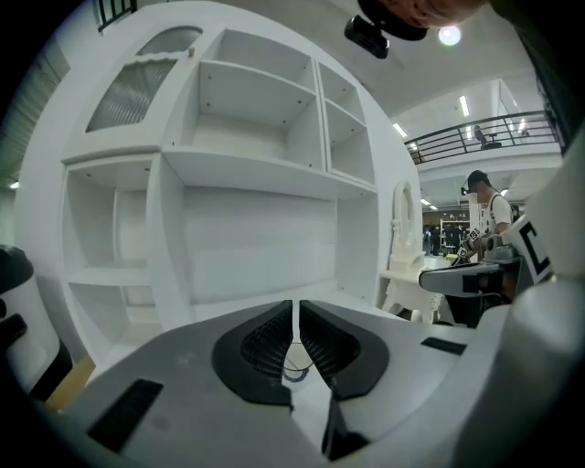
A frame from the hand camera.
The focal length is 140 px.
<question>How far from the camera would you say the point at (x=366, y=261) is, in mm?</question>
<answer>~556 mm</answer>
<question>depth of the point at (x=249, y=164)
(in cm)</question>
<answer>~29.2 cm</answer>
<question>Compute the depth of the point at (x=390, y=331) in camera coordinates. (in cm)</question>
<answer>~5.5 cm</answer>
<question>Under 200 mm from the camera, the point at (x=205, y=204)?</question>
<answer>no</answer>
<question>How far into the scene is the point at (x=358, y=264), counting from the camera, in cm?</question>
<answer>~58.9 cm</answer>
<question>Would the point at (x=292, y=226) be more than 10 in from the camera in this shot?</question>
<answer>yes</answer>
